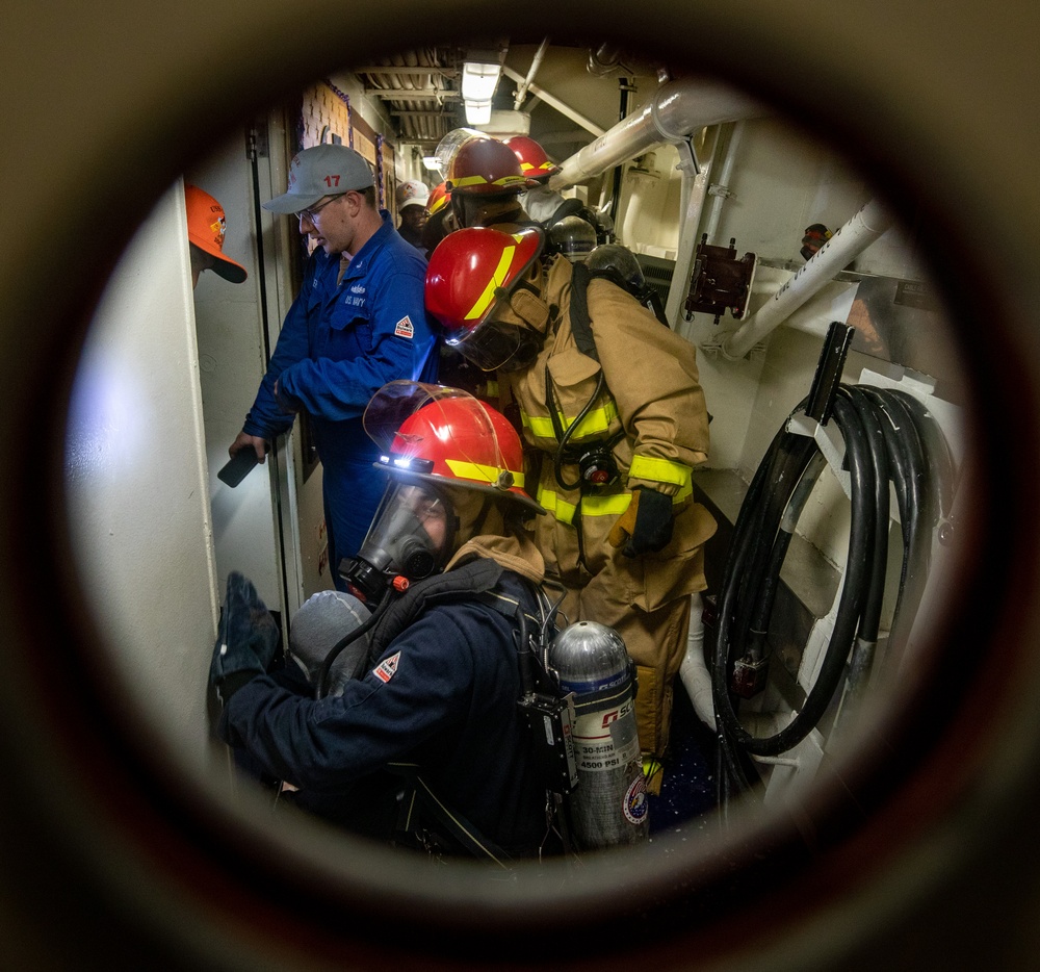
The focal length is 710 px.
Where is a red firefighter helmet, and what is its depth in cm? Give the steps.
Pixel: (446, 439)
Endpoints: (369, 404), (542, 510)
Size in the image = sqrt((542 - 369)**2 + (510 - 404)**2) = 203 px
Actual size ~ 38.3 cm
Distance = focal length * actual size / size in the image = 710 * 38.3 / 203 = 134.0 cm
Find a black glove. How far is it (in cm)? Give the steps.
Pixel: (241, 638)
Endpoints: (226, 701), (251, 581)
Size in the image = sqrt((251 - 226)**2 + (701 - 581)**2) = 123 px
Actual size ~ 19.6 cm
Distance = focal length * actual size / size in the image = 710 * 19.6 / 123 = 113.1 cm
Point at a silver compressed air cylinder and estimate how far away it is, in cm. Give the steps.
Pixel: (601, 736)
Endpoints: (589, 621), (616, 844)
Size in the image = sqrt((616 - 589)**2 + (844 - 621)**2) = 225 px
Actual size ~ 38.5 cm
Distance = focal length * actual size / size in the image = 710 * 38.5 / 225 = 121.5 cm
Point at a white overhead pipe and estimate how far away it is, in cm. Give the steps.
Pixel: (657, 127)
Endpoints: (549, 181), (738, 92)
Size in the image = sqrt((738 - 549)**2 + (181 - 92)**2) = 209 px
Actual size ~ 56.1 cm
Distance = focal length * actual size / size in the image = 710 * 56.1 / 209 = 190.6 cm
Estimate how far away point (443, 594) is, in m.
1.171
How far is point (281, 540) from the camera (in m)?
1.985
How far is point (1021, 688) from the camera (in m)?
0.546
